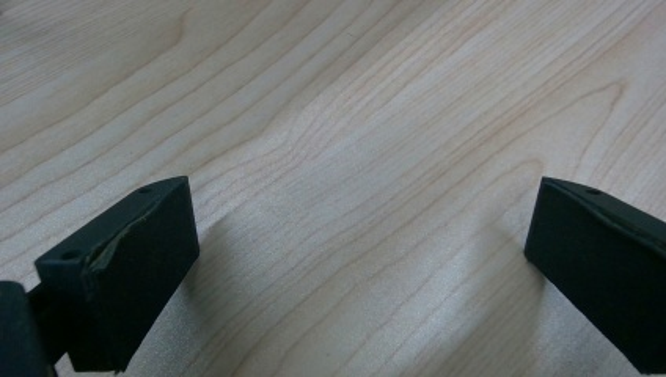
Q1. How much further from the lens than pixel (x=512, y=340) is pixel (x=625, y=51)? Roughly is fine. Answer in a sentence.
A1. Compared with pixel (x=512, y=340), pixel (x=625, y=51) is farther from the lens by 0.04 meters.

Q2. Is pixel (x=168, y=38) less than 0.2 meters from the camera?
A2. Yes

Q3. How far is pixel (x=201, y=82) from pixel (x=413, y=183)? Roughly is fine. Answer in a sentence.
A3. The distance separating pixel (x=201, y=82) and pixel (x=413, y=183) is roughly 0.09 meters.

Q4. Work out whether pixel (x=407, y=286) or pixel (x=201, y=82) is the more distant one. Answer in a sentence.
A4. Comparing pixel (x=201, y=82) and pixel (x=407, y=286), the more distant object is pixel (x=201, y=82).

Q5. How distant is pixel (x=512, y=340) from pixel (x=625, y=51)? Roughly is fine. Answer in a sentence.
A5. Measured point to point, pixel (x=625, y=51) and pixel (x=512, y=340) are 0.12 meters apart.

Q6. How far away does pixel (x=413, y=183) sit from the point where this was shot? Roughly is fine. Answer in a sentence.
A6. The z-distance from the camera to pixel (x=413, y=183) is 0.11 meters.

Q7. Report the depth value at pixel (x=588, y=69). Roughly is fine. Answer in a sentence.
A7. Along the camera's viewing axis, pixel (x=588, y=69) is 0.13 meters out.

